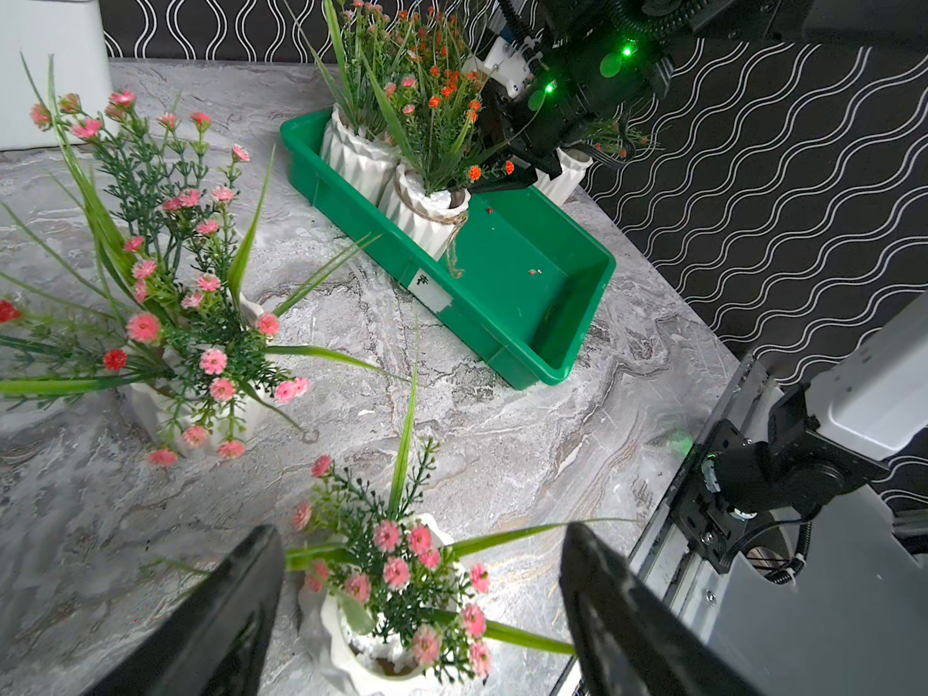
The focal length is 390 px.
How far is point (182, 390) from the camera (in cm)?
18.6
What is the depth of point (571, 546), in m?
0.09
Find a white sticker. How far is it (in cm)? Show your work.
Pixel: (423, 286)
Endpoints: (413, 278), (445, 307)
Size in pixels = √((445 - 413)² + (307 - 278)²) = 43 px
Actual size ≈ 4.5 cm
Distance from the camera = focal length × actual size / size in pixels = 390 × 4.5 / 43 = 40.8 cm
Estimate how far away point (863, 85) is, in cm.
48.1
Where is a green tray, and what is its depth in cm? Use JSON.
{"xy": [519, 315], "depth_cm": 48.6}
